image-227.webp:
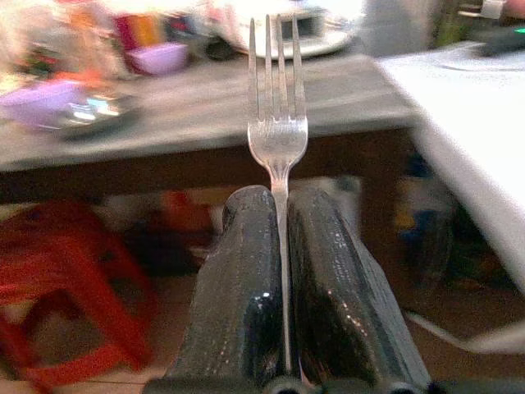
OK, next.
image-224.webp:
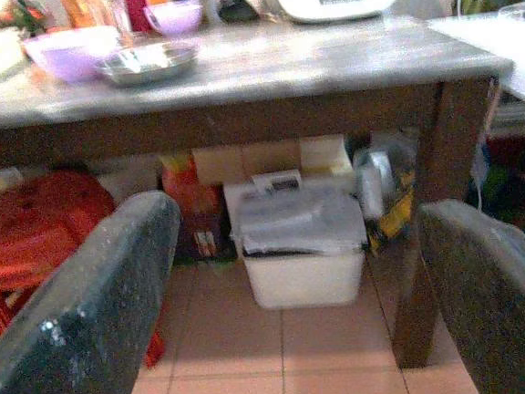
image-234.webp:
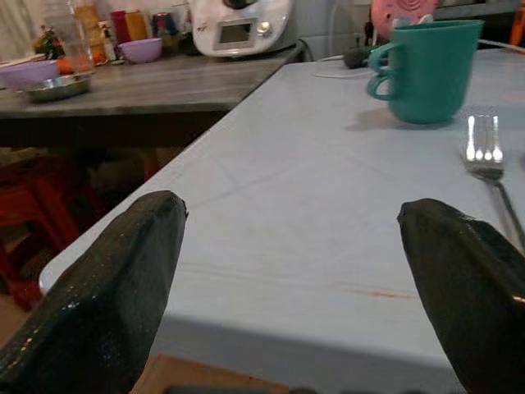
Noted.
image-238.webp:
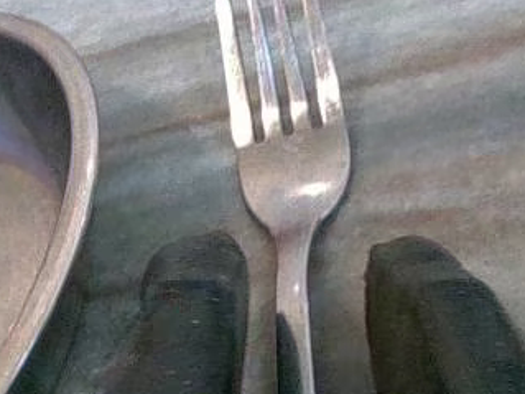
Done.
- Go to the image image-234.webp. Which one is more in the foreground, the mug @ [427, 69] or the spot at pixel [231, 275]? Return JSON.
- {"result": "spot at pixel [231, 275]"}
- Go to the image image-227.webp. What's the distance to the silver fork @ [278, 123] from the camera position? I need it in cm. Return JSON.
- {"result_cm": 12.5}
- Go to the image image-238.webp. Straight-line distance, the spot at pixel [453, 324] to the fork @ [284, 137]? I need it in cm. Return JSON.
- {"result_cm": 7.5}
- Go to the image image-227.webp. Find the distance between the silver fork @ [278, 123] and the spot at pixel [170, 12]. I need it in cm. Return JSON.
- {"result_cm": 99.5}
